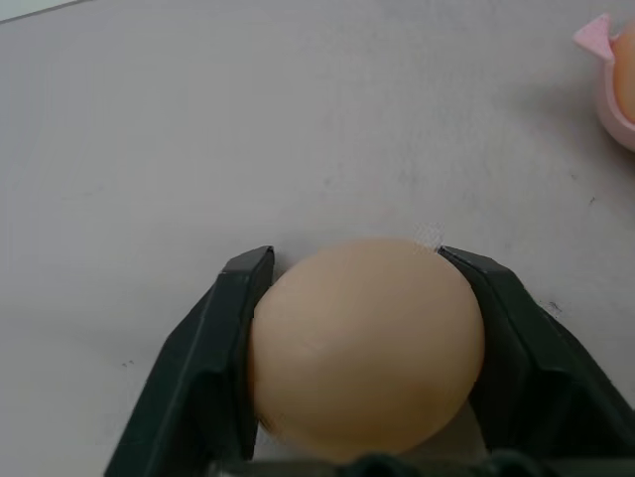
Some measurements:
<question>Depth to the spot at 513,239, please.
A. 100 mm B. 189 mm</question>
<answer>A</answer>
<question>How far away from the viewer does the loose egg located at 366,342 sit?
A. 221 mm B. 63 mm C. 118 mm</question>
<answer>B</answer>
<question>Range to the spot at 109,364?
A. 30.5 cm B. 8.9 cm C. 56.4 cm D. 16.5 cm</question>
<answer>B</answer>
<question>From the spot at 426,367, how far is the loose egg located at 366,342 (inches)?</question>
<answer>0.4 in</answer>
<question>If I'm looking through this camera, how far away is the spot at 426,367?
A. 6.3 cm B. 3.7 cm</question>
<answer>A</answer>
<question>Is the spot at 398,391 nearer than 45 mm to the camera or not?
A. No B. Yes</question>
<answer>A</answer>
